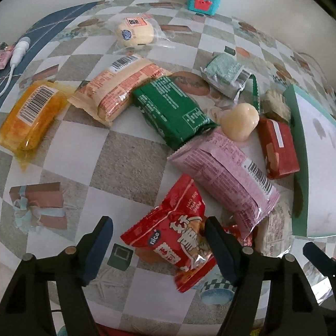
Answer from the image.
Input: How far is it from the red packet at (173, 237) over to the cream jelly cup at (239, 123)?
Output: 12.2 cm
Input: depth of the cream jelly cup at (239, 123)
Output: 14.4 cm
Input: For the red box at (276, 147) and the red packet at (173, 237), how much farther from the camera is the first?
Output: 4.4 cm
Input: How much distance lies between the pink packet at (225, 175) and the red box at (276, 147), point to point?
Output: 8.6 cm
